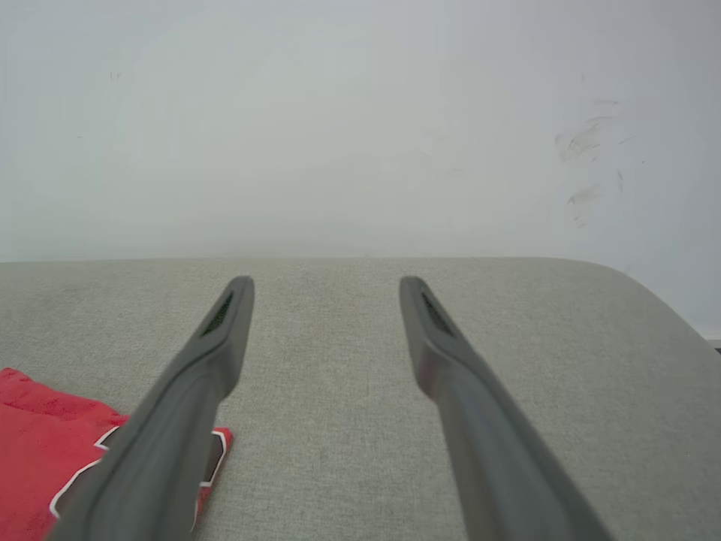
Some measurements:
Which one is less deep in the scene, the spot at pixel column 408, row 34 or the spot at pixel column 565, row 448? Return JSON.
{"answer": "spot at pixel column 565, row 448"}
Which is at less depth: the spot at pixel column 625, row 193 or the spot at pixel column 384, row 318? Return JSON.
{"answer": "spot at pixel column 384, row 318"}
I wonder if the spot at pixel column 490, row 269 is further away from the camera than the spot at pixel column 531, row 218. Return JSON.
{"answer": false}
For this image, determine the depth of the spot at pixel column 394, row 268. Use cm. Return JSON.
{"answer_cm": 48.3}
I'd like to know the distance between the spot at pixel column 384, row 318 and the spot at pixel column 625, row 193. Use cm. Return JSON.
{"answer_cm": 52.0}
